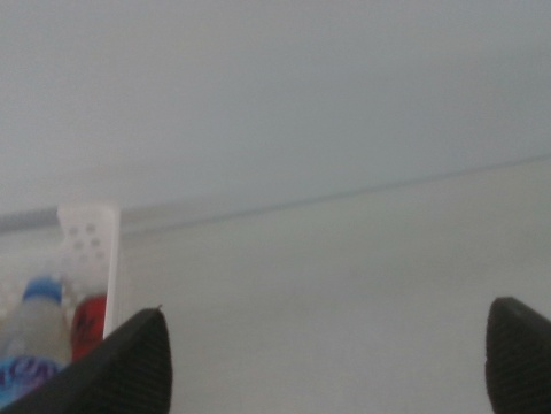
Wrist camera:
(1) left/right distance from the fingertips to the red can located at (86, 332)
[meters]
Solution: left: 0.212 meters
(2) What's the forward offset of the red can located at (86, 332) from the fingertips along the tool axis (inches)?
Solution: 12.1 inches
